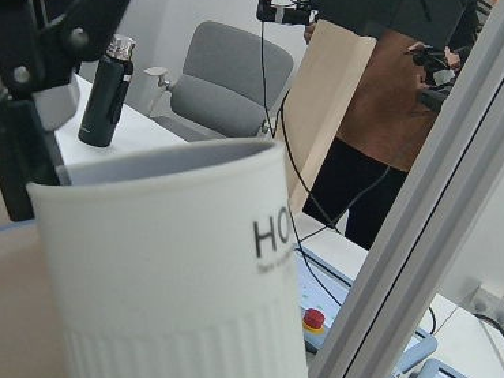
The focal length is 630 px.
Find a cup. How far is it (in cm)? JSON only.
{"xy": [168, 244], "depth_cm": 18.9}
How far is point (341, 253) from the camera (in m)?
1.23
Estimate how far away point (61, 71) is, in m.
0.20
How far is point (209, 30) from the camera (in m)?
2.63
